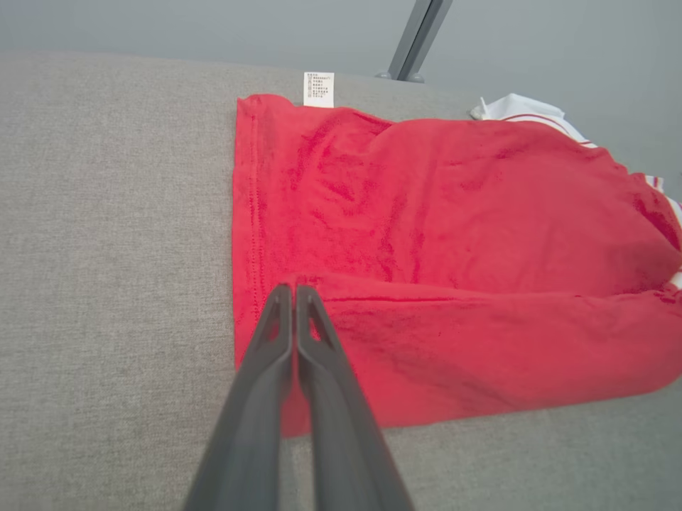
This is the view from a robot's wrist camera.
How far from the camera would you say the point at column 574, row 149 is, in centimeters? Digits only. 36.7
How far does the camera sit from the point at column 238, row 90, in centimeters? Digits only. 31.0
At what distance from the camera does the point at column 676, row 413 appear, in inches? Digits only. 9.9
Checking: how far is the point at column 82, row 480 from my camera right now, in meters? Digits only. 0.127
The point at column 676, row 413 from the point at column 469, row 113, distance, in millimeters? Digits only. 319
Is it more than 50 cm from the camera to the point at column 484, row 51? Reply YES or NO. YES
